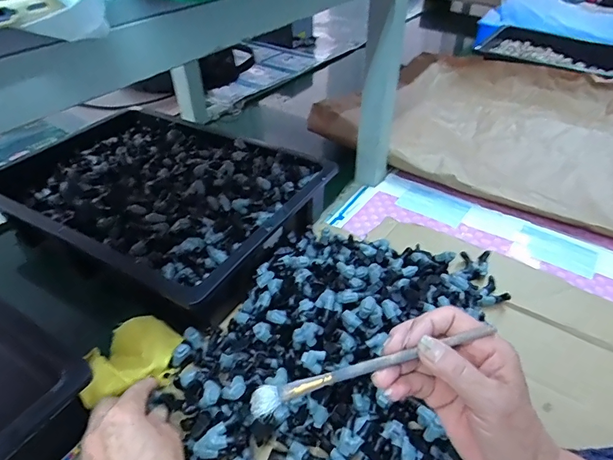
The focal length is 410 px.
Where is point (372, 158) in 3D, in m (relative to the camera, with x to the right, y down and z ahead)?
(0.113, -0.122, 0.695)

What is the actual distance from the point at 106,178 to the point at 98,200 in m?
0.05

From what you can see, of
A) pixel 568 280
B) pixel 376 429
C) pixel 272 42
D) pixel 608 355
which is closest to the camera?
pixel 376 429

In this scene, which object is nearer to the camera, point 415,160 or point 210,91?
point 415,160

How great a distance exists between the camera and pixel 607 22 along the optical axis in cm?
124.4

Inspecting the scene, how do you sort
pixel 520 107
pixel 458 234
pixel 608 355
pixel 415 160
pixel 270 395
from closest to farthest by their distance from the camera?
pixel 270 395, pixel 608 355, pixel 458 234, pixel 415 160, pixel 520 107

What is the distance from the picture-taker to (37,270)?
26.05 inches

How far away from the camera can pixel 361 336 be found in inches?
16.88

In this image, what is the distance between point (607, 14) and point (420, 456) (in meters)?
1.45

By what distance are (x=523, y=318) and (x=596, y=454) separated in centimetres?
21.7

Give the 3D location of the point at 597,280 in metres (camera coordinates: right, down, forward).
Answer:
(0.392, 0.068, 0.540)

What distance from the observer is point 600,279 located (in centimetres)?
54.0

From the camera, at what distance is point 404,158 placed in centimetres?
70.4

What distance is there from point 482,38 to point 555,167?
752 mm

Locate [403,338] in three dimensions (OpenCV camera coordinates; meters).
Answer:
(0.071, 0.080, 0.298)

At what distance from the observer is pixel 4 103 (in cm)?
25.7

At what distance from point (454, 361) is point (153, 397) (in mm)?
307

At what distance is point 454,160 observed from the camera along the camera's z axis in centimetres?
70.7

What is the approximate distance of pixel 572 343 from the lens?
473 mm

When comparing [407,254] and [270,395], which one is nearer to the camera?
[270,395]

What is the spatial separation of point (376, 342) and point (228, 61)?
0.90m

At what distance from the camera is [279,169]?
1.981ft

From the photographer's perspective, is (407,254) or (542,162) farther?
(542,162)
